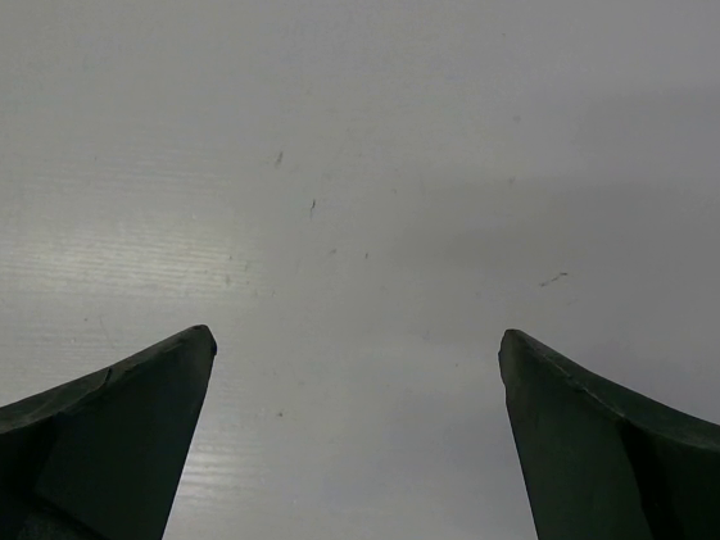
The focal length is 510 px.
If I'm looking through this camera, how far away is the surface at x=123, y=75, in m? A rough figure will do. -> Its depth is about 0.31 metres.
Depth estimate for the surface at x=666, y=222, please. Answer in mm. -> The surface at x=666, y=222 sits about 302 millimetres away.
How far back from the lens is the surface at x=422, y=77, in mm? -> It's 310 millimetres away.
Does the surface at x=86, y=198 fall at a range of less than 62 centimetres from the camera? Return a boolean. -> true
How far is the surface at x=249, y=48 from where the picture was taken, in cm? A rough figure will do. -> I'd say 31 centimetres.
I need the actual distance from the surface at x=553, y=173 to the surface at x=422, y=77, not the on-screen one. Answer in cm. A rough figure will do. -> Looks like 10 centimetres.
